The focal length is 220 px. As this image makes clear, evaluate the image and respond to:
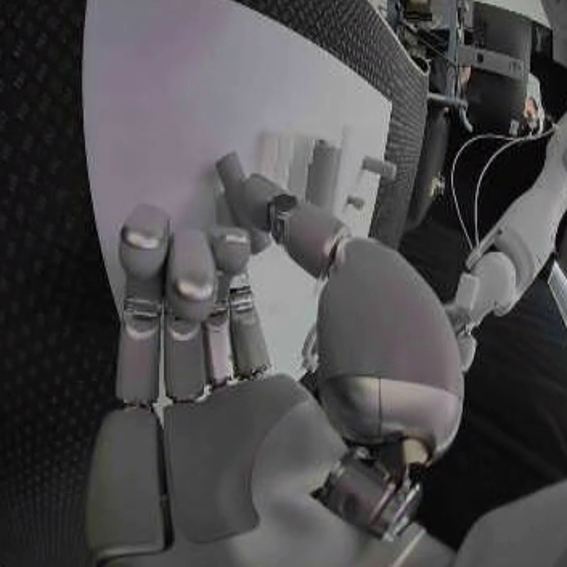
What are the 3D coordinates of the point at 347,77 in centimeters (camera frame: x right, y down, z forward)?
(7.1, -17.0, 17.7)

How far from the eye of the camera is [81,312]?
92mm

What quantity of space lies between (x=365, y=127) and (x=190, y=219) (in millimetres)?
237

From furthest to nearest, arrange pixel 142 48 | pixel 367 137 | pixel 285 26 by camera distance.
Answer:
1. pixel 367 137
2. pixel 285 26
3. pixel 142 48

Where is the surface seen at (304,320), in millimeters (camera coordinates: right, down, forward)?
(29, 41, 298)

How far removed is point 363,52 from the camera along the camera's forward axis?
0.184 metres

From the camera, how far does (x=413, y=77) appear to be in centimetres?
32.6

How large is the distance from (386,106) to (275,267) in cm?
27.2

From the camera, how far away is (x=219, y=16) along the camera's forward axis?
0.080 metres

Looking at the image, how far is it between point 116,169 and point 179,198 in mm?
39

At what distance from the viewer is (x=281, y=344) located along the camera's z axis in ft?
0.903

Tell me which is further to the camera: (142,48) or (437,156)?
(437,156)

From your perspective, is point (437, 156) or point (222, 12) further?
point (437, 156)

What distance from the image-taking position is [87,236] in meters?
0.083

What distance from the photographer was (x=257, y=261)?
0.183m

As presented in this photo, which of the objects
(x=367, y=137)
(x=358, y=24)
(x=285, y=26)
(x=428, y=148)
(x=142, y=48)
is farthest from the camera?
(x=428, y=148)

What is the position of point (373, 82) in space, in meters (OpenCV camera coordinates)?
(0.124, -0.209, 0.220)

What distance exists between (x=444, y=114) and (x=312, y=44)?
1309mm

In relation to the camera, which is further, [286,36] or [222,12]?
[286,36]

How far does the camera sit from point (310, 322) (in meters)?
0.317

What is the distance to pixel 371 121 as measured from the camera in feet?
0.799

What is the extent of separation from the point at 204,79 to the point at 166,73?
0.91 inches
